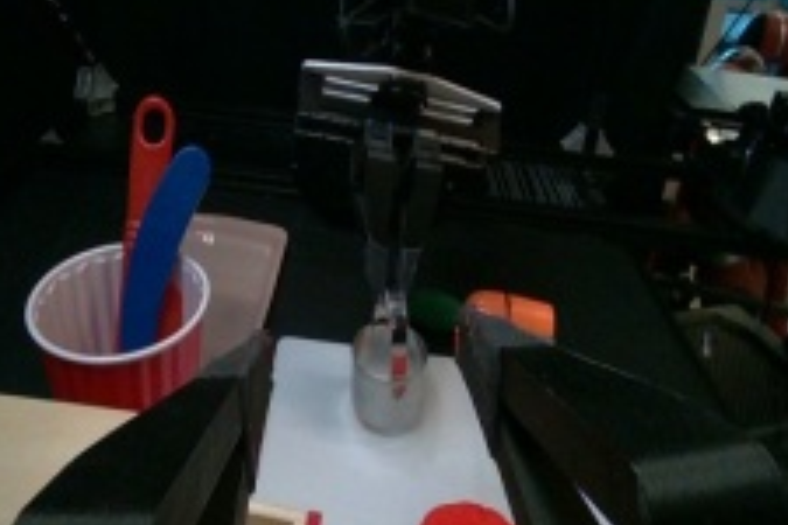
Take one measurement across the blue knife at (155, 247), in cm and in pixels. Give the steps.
Real size ≈ 2.6 cm
Opposite edges: (134, 240), (177, 255)
Size in the image = √((177 − 134)² + (255 − 240)²) = 46 px
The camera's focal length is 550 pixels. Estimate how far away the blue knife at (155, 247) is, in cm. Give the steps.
Distance = focal length × real size ÷ size in the image = 550 × 2.6 ÷ 46 = 31.1 cm
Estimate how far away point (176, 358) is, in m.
0.30
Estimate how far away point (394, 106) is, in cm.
36.8
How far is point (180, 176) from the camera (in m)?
0.34
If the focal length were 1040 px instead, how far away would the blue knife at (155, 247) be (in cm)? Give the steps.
Distance = focal length × real size ÷ size in the image = 1040 × 2.6 ÷ 46 = 58.8 cm
